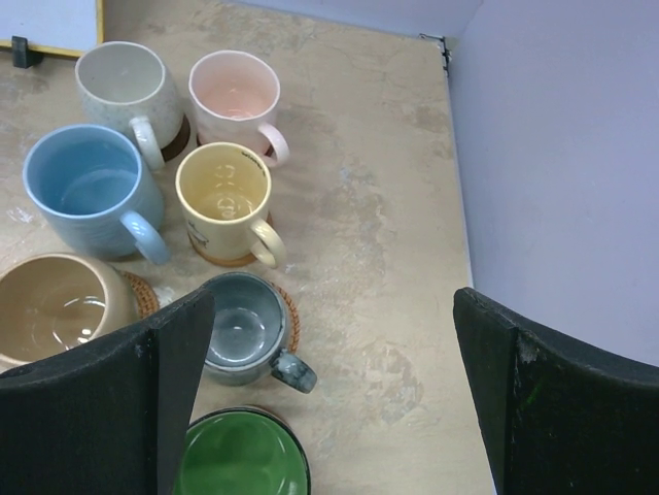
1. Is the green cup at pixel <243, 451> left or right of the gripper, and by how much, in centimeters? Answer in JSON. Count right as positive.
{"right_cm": -6.3}
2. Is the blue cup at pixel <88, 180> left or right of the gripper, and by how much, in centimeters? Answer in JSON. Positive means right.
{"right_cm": -25.2}
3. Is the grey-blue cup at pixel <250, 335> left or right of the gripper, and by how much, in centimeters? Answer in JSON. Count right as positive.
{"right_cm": -8.3}
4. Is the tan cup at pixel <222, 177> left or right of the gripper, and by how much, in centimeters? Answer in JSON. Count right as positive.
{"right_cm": -11.2}
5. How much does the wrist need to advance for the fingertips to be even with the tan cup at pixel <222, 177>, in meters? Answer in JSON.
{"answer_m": 0.229}
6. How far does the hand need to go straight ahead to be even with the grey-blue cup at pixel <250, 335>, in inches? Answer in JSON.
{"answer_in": 4.1}
